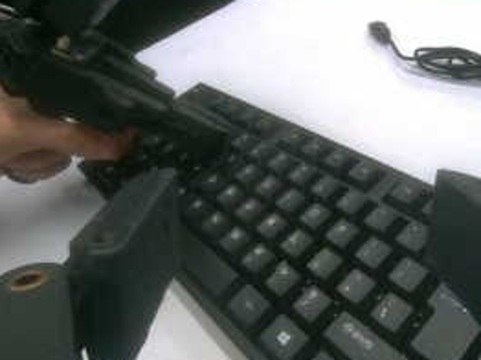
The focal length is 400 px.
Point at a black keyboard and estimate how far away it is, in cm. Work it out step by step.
Location: (307, 276)
Edges: (235, 344), (421, 180)
Span in the image = sqrt((421 - 235)^2 + (344 - 180)^2) = 248 px
Actual span ≈ 12.6 cm
Depth = focal length * actual span / span in the image = 400 * 12.6 / 248 = 20.3 cm
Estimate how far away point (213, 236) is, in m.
0.220
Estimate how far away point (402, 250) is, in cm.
18.8
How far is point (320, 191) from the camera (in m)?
0.225
